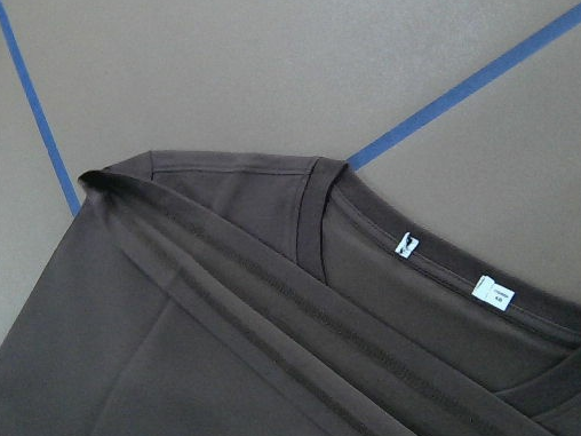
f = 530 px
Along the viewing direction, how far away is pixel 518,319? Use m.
around 0.287 m
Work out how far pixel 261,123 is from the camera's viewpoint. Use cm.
around 36.9 cm
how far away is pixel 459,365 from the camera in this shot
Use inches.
around 11.5 in
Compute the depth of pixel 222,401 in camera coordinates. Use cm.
around 34.1 cm
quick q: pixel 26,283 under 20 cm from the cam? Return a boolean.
false
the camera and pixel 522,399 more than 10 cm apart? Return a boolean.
true
